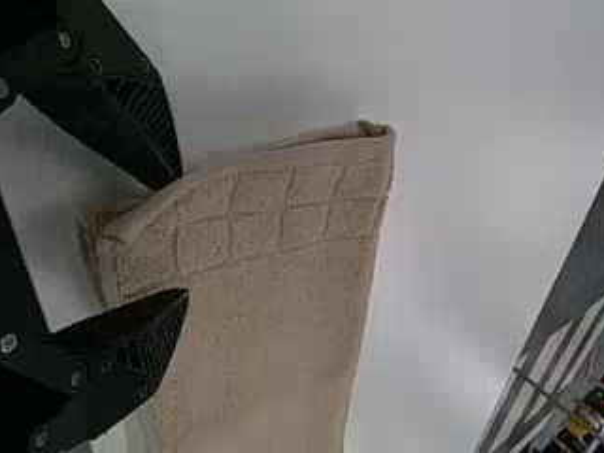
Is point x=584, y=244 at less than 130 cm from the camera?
no
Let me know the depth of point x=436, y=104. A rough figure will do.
about 0.27 m
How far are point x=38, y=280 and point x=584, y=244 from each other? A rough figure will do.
about 3.90 m
